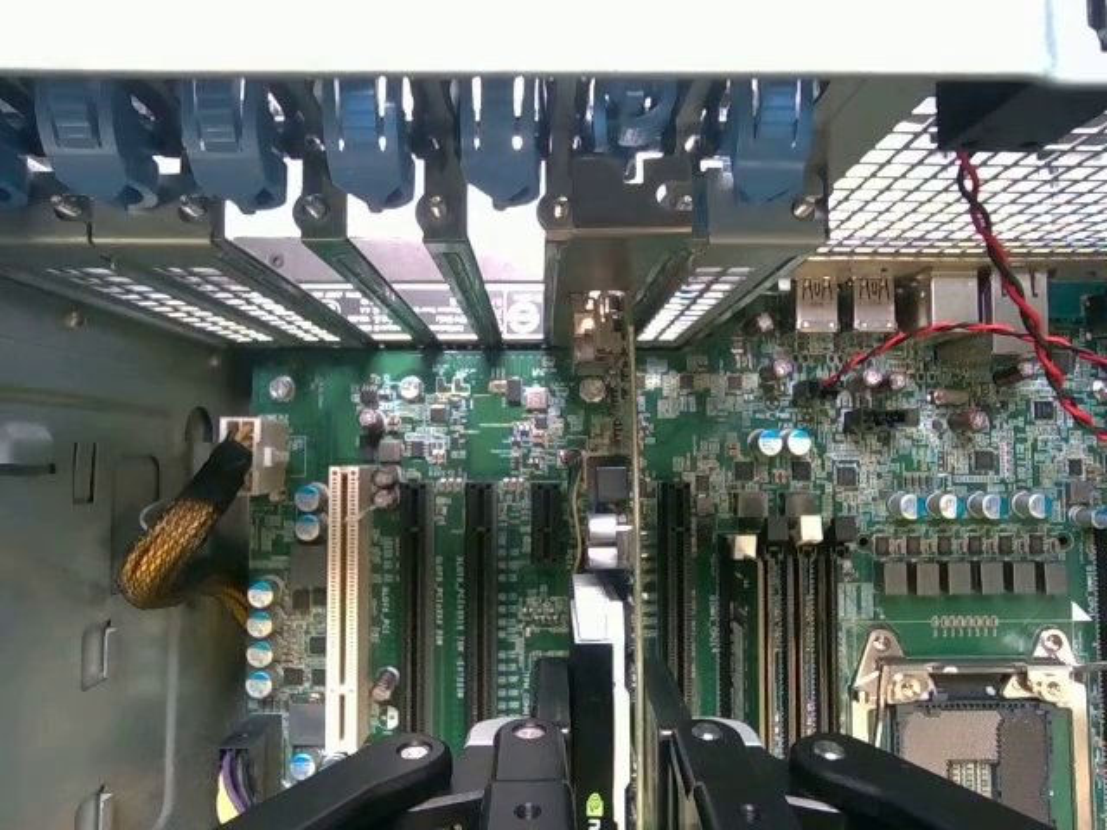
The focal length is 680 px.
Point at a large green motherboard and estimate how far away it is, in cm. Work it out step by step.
Location: (774, 606)
Edge pixels: (252, 515), (1096, 593)
Size in the image = √((1096 - 252)² + (593 - 515)²) = 848 px
Real size ≈ 27.5 cm
Distance = focal length × real size / size in the image = 680 × 27.5 / 848 = 22.1 cm
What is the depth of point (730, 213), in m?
0.113
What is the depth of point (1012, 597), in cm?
21.9
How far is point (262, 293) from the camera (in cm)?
14.8
